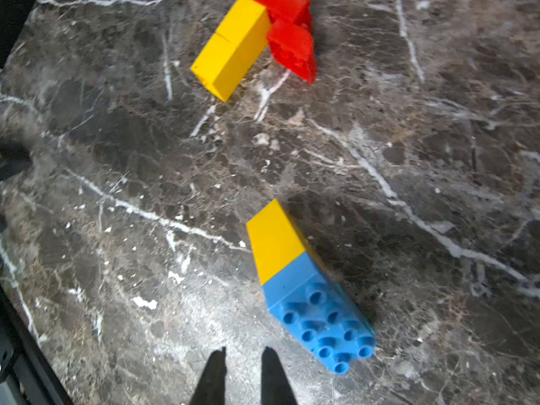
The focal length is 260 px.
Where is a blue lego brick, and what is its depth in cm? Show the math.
Pixel: (308, 303)
Edges: (279, 272), (359, 357)
Size in the image = √((359 − 279)² + (357 − 272)²) = 117 px
Physical size ≈ 6.2 cm
Depth = focal length × physical size / size in the image = 260 × 6.2 / 117 = 13.8 cm
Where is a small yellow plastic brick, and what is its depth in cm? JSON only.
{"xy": [230, 53], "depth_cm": 23.9}
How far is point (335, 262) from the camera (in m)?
0.211
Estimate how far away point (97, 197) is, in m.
0.321
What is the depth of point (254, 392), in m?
0.220
